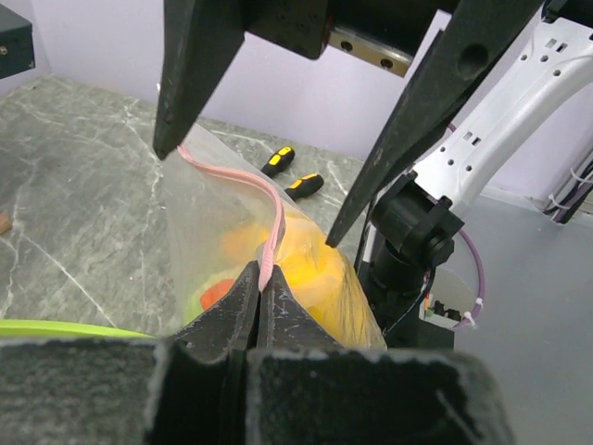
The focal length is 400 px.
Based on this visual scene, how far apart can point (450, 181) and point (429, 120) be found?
0.946 feet

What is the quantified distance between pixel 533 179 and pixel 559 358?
33.0cm

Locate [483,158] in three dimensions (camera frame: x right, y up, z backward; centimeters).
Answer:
(17.8, 6.1, -38.7)

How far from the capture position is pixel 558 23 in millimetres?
365

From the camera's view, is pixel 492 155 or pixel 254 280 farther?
pixel 492 155

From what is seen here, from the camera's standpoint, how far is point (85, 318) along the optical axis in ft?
1.388

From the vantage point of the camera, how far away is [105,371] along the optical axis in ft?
0.105

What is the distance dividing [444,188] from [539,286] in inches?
10.78

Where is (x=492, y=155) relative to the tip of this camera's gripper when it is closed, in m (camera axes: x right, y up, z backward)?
(0.198, 0.082, -0.237)

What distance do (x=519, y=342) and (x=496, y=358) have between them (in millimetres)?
45

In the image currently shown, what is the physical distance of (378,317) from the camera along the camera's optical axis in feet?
1.522

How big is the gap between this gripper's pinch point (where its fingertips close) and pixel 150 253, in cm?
39.3

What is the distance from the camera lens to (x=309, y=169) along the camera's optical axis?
26.81 inches

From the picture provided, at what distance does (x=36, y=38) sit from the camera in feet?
2.478

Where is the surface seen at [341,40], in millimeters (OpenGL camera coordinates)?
(20, 81, -178)

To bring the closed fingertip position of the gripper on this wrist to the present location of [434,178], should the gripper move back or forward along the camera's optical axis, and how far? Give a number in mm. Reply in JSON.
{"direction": "forward", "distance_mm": 258}

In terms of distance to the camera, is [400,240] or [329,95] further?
[329,95]

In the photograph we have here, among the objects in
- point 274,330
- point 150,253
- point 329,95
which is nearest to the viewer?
point 274,330

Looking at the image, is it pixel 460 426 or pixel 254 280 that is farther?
pixel 254 280

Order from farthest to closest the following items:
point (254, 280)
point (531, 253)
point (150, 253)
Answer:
point (531, 253) → point (150, 253) → point (254, 280)

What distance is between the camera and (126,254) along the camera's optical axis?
1.623 feet

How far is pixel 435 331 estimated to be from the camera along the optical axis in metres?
0.472

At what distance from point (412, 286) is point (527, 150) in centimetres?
36.5

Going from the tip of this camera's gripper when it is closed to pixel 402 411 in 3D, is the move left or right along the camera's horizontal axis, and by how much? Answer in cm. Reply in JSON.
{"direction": "right", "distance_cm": 2.0}

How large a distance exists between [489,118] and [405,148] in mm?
300

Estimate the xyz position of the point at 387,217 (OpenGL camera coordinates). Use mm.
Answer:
(95, 5, -422)

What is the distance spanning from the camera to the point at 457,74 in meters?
0.125
